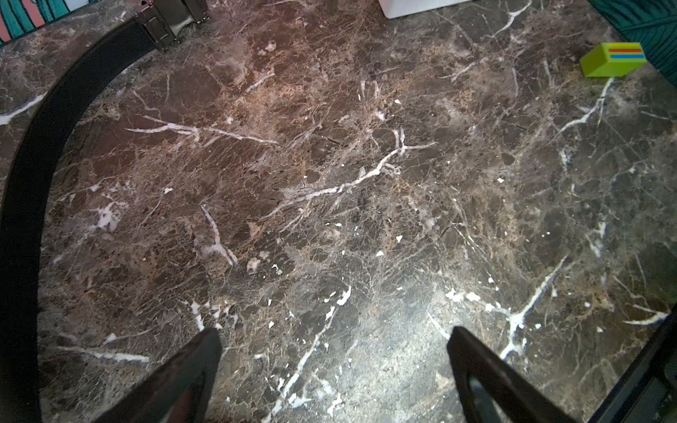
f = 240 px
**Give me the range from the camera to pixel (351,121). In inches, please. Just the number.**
11.7

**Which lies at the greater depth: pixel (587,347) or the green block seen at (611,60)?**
green block seen at (611,60)

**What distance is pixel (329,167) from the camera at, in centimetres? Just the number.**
28.3

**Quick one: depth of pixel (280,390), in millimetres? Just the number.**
232

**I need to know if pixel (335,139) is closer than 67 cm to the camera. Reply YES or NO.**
YES

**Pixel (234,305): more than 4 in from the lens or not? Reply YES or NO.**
YES

